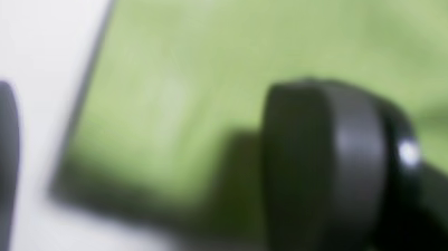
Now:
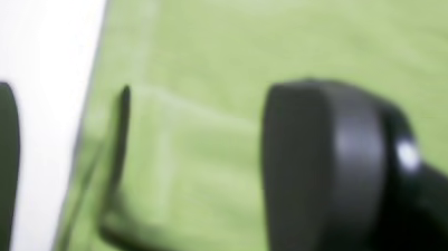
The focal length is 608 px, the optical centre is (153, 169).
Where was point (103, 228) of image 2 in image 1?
out of view
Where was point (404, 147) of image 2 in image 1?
on the gripper
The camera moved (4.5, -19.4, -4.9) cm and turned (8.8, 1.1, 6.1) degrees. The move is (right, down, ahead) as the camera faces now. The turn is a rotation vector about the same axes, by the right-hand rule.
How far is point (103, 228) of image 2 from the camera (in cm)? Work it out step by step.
Same point in image 1: out of view, so can't triangulate
Depth by eye ~ 20.0 cm
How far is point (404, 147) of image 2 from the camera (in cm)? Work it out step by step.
Same point in image 1: it moves with the camera, so can't triangulate
Depth by eye ~ 8.2 cm
